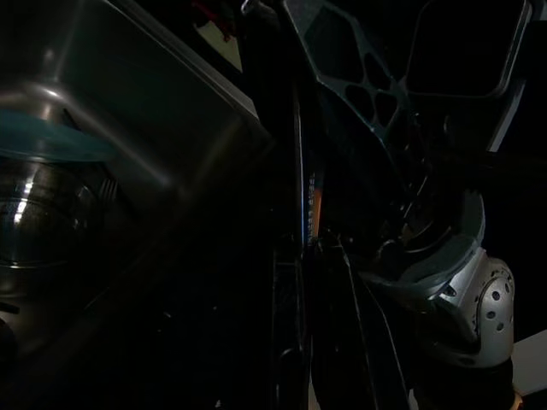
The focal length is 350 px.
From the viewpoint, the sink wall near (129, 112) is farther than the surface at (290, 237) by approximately 420 millimetres.
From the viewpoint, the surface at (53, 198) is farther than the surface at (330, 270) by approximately 325 millimetres.
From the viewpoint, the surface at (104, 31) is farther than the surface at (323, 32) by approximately 390 millimetres.
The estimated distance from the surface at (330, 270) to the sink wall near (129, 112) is 510 millimetres.
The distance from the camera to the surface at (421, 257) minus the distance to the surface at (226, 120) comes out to -339 millimetres.
